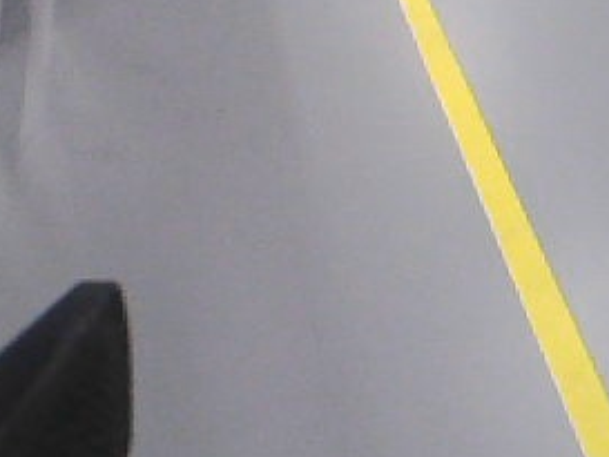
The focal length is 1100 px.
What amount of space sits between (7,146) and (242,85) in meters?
0.375

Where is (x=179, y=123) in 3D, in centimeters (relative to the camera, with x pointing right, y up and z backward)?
(-19.7, 16.6, -175.4)

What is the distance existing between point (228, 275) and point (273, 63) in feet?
1.595

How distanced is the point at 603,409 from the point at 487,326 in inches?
6.98

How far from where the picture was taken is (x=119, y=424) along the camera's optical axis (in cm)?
12.1

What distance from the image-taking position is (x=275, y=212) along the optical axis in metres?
1.588

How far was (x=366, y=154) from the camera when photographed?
5.448ft

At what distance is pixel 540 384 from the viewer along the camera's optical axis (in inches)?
52.60

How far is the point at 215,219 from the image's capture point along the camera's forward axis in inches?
62.67

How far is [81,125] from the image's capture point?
5.827 ft

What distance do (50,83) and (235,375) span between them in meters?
0.722

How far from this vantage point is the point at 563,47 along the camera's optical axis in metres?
1.823

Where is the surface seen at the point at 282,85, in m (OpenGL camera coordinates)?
(-0.037, 0.234, -1.807)

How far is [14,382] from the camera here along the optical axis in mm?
97

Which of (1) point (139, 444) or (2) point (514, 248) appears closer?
(1) point (139, 444)

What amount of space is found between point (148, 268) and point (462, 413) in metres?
0.478

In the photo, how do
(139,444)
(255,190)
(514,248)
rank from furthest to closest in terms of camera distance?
1. (255,190)
2. (514,248)
3. (139,444)

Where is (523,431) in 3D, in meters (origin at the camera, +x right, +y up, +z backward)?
(0.251, -0.230, -1.292)

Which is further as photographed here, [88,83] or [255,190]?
[88,83]

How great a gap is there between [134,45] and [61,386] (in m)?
1.876

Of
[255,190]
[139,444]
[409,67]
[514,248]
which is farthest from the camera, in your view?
[409,67]

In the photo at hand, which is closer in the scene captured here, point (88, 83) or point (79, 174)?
point (79, 174)

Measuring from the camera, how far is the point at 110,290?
0.378ft
